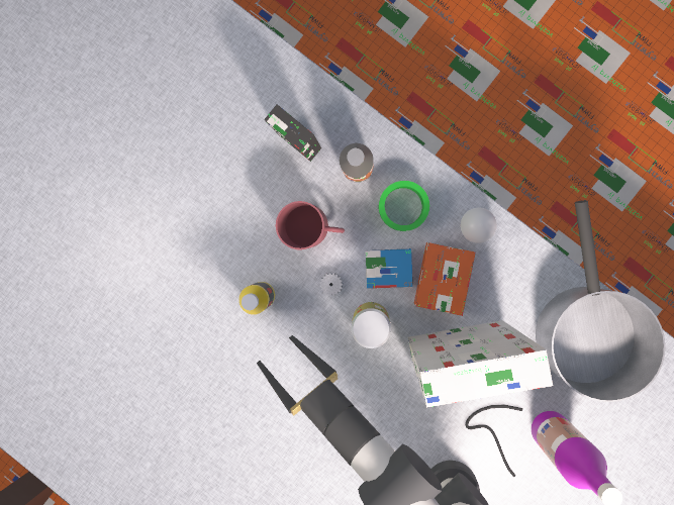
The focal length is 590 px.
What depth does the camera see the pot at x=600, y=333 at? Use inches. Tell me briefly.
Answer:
Maybe 45.9 inches.
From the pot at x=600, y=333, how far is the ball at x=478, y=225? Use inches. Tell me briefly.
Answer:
Estimated: 13.2 inches.
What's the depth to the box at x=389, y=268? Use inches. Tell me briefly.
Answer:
It's roughly 45.7 inches from the lens.
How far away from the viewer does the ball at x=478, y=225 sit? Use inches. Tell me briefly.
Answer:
43.7 inches, roughly.
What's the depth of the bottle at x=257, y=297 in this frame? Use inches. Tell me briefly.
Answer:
43.1 inches from the camera.
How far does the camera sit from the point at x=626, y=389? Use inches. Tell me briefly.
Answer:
Around 42.9 inches.
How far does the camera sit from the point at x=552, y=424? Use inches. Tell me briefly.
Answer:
Its depth is about 43.8 inches.
